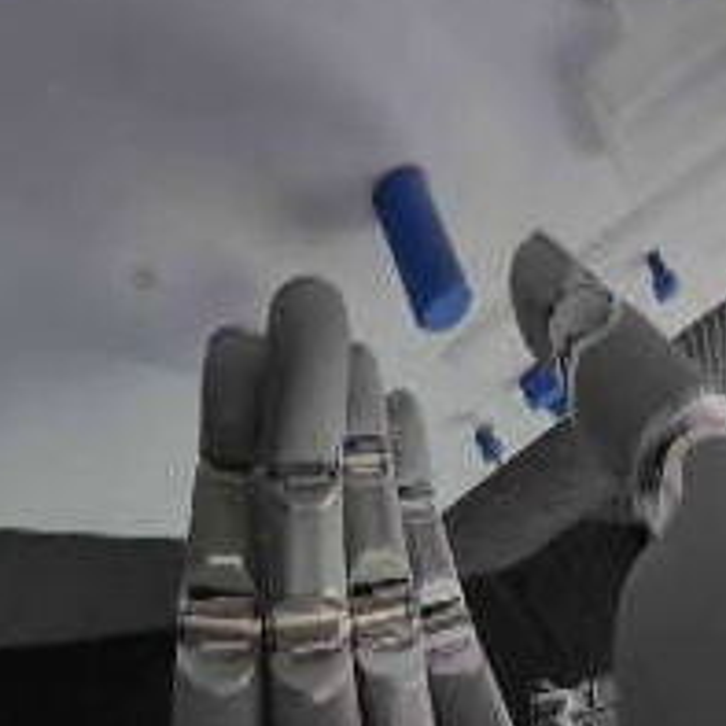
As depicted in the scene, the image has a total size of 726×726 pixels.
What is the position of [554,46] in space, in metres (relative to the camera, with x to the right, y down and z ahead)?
(0.050, -0.078, 0.133)

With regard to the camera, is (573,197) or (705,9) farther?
(573,197)

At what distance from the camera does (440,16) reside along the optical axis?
12.1 cm

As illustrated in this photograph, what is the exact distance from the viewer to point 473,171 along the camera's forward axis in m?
0.162

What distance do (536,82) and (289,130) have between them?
0.074 m

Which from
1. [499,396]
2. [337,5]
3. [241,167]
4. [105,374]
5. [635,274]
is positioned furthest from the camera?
[499,396]

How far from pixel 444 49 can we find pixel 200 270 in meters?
0.086

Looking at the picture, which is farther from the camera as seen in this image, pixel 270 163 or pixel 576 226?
pixel 576 226

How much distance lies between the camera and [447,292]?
0.401 feet

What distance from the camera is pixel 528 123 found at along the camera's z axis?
153 mm

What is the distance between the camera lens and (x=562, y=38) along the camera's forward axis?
131mm

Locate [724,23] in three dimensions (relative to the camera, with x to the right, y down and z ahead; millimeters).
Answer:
(111, -103, 129)

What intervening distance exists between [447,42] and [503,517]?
46.3 cm

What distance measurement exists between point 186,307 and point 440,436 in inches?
7.07

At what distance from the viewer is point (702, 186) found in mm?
187

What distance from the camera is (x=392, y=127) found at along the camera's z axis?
14.2 centimetres

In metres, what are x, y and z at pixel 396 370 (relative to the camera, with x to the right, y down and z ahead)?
(0.015, 0.003, 0.232)

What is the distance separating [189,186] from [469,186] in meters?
0.088

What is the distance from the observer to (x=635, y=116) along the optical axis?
0.517 ft

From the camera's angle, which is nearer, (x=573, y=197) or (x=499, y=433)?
(x=573, y=197)

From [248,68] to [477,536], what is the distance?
483 mm

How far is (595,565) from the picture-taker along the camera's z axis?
1.797 metres

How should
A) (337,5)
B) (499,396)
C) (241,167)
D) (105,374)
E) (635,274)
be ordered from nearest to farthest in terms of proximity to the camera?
(337,5), (241,167), (105,374), (635,274), (499,396)
